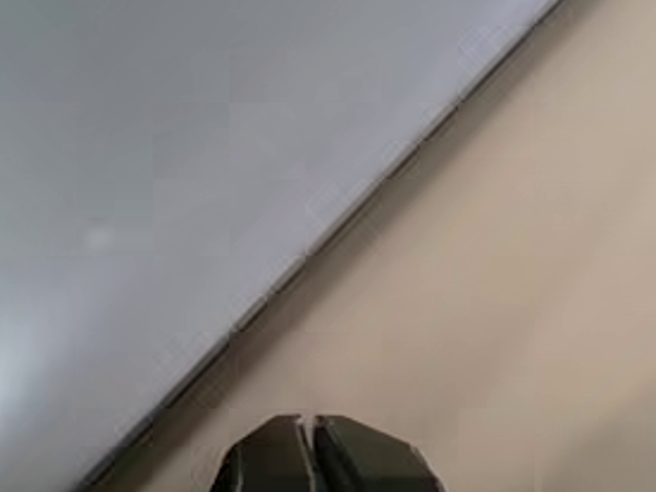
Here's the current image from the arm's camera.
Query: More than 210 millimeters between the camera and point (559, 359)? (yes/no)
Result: No.
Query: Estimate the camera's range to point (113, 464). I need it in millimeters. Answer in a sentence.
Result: The camera is separated from point (113, 464) by 84 millimeters.
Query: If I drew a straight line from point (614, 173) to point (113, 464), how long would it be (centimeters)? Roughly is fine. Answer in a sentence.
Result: The distance of point (614, 173) from point (113, 464) is about 8 centimeters.
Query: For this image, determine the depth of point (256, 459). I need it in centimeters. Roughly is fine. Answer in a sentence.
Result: Looking through the camera, point (256, 459) is about 8 centimeters away.
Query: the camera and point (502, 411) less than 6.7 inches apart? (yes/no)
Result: Yes.
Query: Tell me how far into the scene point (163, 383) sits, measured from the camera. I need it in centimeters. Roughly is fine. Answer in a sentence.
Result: Point (163, 383) has a depth from the camera of 9 centimeters.
